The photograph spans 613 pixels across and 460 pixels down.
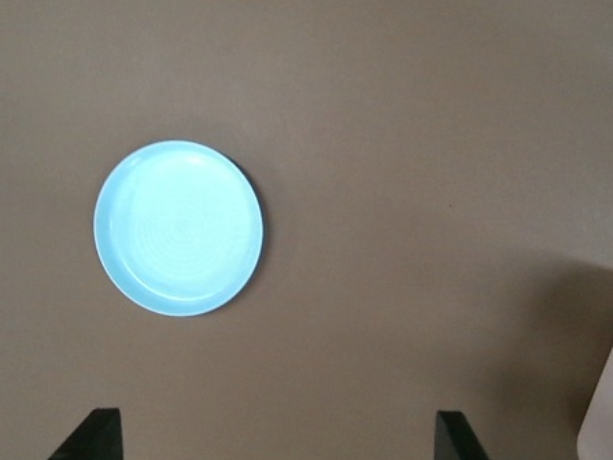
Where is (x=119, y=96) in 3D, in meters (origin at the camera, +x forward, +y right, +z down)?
(0.578, -0.202, -0.144)

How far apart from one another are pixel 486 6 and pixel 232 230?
0.342 metres

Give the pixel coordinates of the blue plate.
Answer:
(180, 249)

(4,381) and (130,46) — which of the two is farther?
(4,381)

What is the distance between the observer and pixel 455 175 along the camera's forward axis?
21.35 inches

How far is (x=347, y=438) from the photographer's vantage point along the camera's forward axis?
0.573m

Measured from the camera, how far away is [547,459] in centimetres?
54.9

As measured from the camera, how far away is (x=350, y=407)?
0.571 metres

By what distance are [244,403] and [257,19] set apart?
0.411 metres

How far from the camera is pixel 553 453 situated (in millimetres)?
548

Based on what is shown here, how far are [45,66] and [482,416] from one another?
23.79 inches

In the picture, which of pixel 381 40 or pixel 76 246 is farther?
pixel 76 246

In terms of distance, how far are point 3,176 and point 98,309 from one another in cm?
18.4

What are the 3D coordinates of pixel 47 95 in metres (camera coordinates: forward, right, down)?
(0.588, -0.286, -0.148)

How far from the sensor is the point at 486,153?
0.537m

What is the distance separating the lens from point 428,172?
54.5 cm

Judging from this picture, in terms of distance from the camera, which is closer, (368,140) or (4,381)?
(368,140)

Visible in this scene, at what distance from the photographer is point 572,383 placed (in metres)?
0.542
